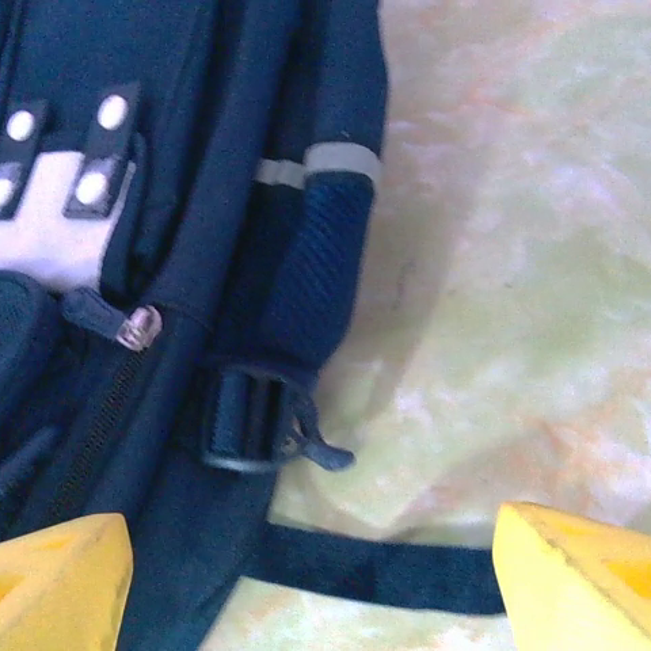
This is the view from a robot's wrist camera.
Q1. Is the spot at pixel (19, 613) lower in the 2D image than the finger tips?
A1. Yes.

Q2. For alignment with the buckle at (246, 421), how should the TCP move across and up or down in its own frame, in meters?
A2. Go 0.020 m left and 0.029 m down.

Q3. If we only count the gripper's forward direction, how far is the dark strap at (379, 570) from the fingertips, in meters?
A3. Around 0.086 m to go.

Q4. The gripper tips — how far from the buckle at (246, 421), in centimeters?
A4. Around 8.3 cm, I'd say.

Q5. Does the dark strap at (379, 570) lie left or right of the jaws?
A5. right

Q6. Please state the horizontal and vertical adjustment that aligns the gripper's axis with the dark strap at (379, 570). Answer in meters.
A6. Go 0.030 m right and 0.110 m down.

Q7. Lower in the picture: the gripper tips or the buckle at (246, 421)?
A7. In the picture, the gripper tips appear lower than the buckle at (246, 421).

